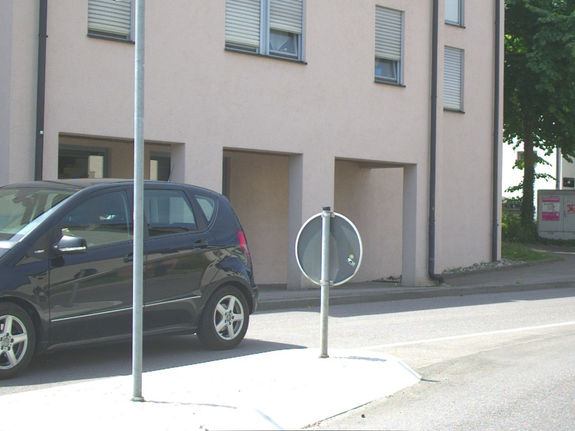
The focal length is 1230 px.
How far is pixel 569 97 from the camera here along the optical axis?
2955 cm

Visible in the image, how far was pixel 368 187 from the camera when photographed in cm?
2398

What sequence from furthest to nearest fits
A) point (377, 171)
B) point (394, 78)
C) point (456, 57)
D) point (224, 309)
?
point (456, 57) → point (377, 171) → point (394, 78) → point (224, 309)

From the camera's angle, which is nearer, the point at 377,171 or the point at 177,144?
the point at 177,144

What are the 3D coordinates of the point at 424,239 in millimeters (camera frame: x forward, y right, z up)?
(22565, 2511, -441)

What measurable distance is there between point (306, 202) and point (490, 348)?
8.59 meters

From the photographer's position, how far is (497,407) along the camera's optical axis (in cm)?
896

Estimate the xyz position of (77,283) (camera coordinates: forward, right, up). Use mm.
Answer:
(9944, -1688, -545)

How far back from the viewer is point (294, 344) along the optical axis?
1211 centimetres

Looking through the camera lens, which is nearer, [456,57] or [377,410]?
[377,410]

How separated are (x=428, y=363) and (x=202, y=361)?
6.58 feet

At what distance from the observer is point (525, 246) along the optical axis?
31.0m

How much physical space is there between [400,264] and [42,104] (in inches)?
402

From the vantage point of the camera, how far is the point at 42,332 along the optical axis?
32.0 feet

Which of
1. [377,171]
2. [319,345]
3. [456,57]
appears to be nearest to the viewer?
[319,345]

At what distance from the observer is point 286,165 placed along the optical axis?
73.2 ft

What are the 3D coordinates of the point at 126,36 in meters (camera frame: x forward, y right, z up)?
(17.54, -2.29, 2.53)

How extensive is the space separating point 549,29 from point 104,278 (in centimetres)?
2242

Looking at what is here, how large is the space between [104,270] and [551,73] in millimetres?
20471

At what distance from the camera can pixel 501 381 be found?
32.9ft

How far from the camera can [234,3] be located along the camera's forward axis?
746 inches

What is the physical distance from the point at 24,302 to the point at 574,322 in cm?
760

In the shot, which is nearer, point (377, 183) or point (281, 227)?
point (281, 227)
